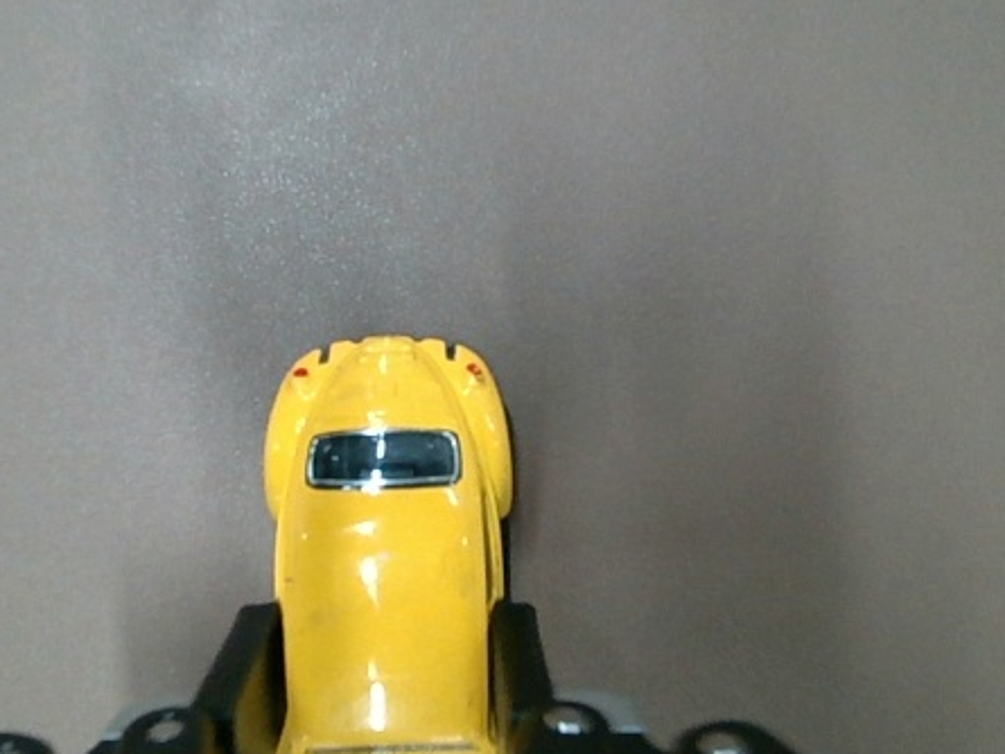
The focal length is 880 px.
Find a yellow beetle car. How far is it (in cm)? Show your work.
Location: (387, 441)
Endpoints: (276, 600), (500, 600)
Size in pixels = 500 - 276 = 224 px
True size ≈ 3.7 cm
Distance from the camera = focal length × true size / size in pixels = 880 × 3.7 / 224 = 14.5 cm
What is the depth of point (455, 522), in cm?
14.3
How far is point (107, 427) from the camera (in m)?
0.181
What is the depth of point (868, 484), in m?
0.183
